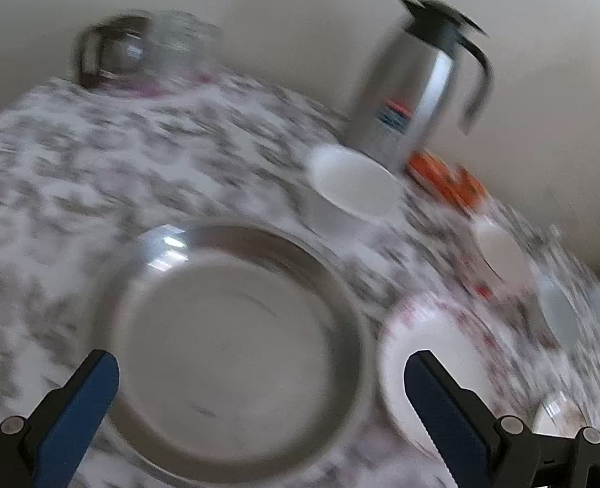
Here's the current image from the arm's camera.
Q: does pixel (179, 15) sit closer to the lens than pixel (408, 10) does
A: no
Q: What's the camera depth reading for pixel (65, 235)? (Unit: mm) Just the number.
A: 273
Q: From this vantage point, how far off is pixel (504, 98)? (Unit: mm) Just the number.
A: 511
